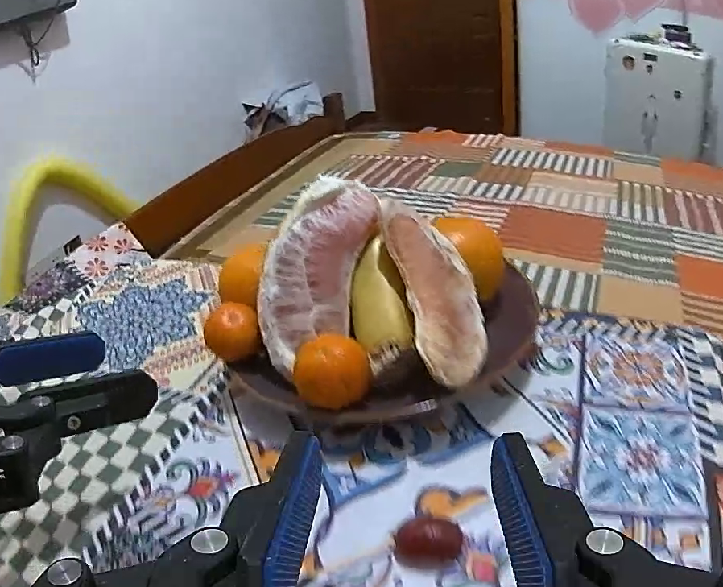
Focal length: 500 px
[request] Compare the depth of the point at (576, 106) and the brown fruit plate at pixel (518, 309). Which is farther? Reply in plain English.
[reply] Looking at the point at (576, 106) and the brown fruit plate at pixel (518, 309), the one further back is the point at (576, 106).
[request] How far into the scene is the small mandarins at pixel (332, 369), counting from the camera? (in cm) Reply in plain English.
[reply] From the look of it, the small mandarins at pixel (332, 369) are 22.8 cm from the camera.
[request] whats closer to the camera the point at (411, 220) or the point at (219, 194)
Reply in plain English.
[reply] For the point at (411, 220) versus the point at (219, 194), closer to the camera is the point at (411, 220).
